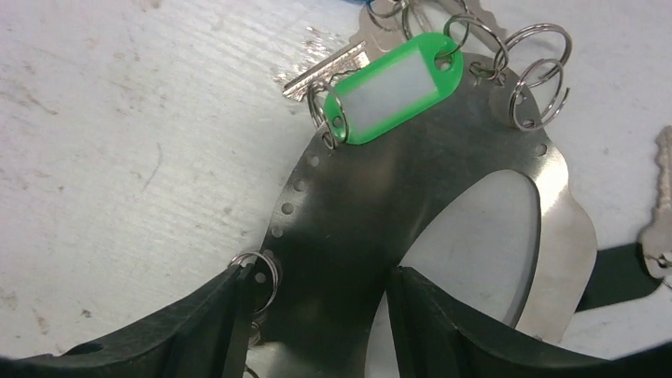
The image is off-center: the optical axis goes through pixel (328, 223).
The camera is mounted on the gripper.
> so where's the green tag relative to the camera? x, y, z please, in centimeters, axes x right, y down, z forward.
(2.6, -4.7, 13.1)
